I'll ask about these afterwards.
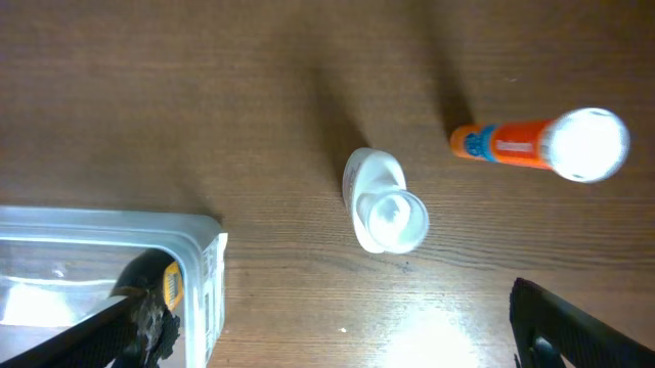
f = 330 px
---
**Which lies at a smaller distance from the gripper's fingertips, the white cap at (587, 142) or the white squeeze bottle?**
white squeeze bottle

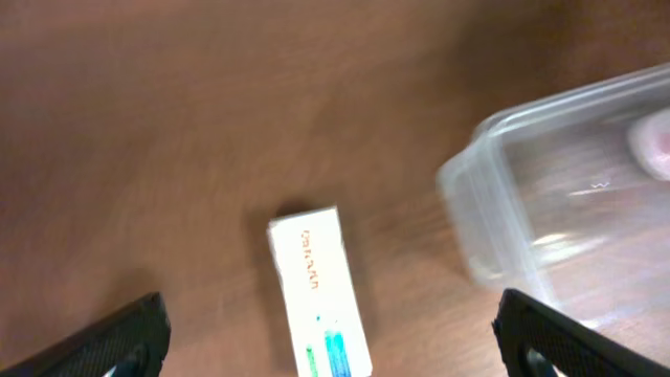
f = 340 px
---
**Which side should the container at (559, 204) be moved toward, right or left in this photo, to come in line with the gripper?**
left

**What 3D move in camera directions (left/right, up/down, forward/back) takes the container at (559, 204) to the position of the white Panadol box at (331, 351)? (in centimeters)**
20.3 to the left / 10.0 down / 6.4 back

